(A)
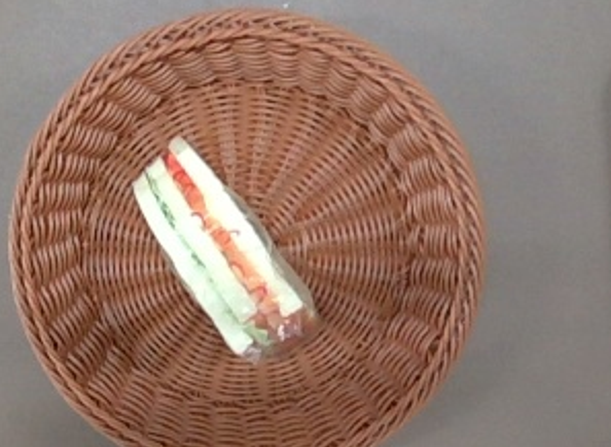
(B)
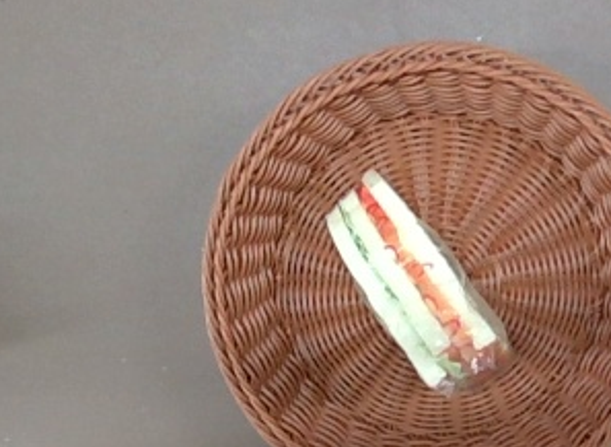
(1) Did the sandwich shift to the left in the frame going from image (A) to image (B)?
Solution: no
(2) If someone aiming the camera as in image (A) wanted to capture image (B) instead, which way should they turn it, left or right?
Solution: left
